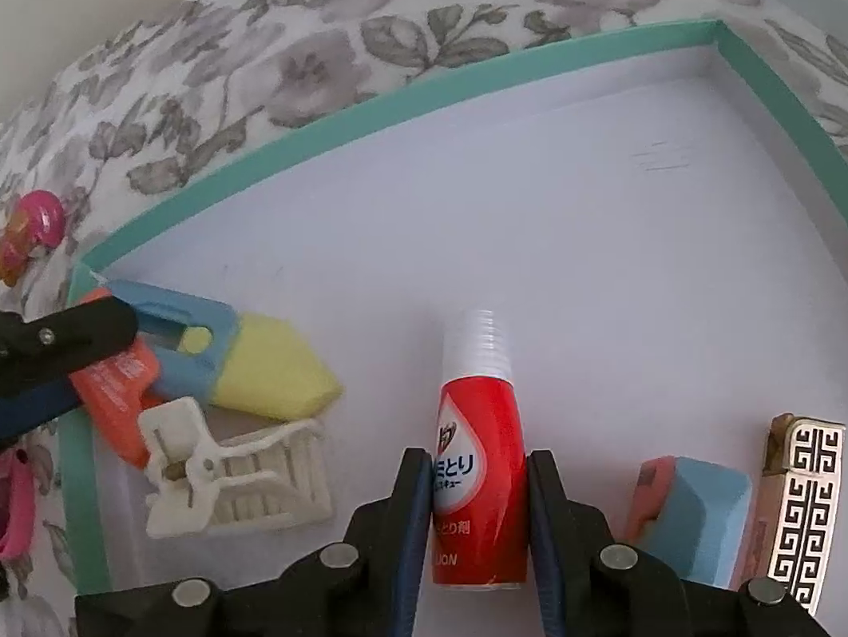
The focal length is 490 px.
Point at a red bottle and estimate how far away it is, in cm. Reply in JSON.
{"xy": [478, 494], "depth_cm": 10.3}
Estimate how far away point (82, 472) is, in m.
0.138
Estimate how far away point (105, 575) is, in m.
0.128
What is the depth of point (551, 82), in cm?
16.6
